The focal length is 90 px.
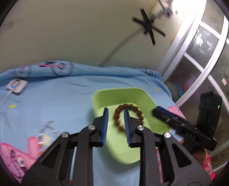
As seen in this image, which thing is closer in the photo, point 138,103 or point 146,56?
point 138,103

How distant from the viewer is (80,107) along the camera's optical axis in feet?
0.70

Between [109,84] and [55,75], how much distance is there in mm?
187

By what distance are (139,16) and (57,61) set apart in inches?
12.89

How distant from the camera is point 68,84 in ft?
0.80

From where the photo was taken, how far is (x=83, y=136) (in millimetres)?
64

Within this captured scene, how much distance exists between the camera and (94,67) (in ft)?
0.95

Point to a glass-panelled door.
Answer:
(207, 57)

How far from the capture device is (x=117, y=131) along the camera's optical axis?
194 mm

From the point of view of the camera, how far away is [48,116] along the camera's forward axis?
158 millimetres

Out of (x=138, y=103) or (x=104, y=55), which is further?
(x=104, y=55)

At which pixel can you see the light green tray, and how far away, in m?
[114,92], 0.234 m

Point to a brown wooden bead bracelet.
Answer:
(139, 113)

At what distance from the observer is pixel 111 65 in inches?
14.28

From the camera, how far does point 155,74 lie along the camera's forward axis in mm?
468

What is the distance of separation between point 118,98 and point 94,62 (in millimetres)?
169

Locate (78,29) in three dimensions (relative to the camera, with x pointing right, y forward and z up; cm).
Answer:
(-10.7, 19.9, 18.0)

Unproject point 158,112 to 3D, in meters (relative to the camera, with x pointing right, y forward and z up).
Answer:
(0.091, 0.166, -0.046)

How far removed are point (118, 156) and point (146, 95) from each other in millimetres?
200

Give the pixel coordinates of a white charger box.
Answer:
(16, 85)

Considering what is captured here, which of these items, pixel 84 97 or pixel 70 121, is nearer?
pixel 70 121
